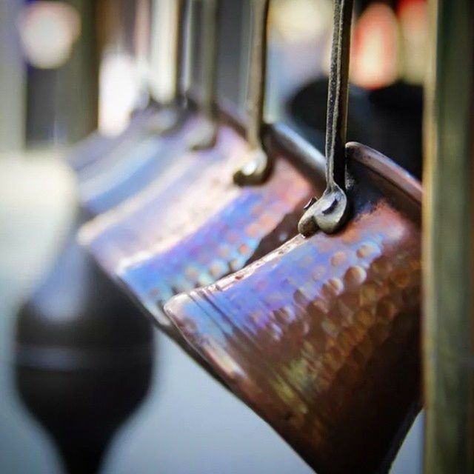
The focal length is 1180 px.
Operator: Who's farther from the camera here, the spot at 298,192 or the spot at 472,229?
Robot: The spot at 298,192
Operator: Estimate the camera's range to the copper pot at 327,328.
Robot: 31.3 cm
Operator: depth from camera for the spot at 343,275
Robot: 31.6 cm
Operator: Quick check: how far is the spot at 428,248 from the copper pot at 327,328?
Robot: 4.4 cm
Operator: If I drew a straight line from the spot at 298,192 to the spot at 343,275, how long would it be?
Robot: 5.4 cm
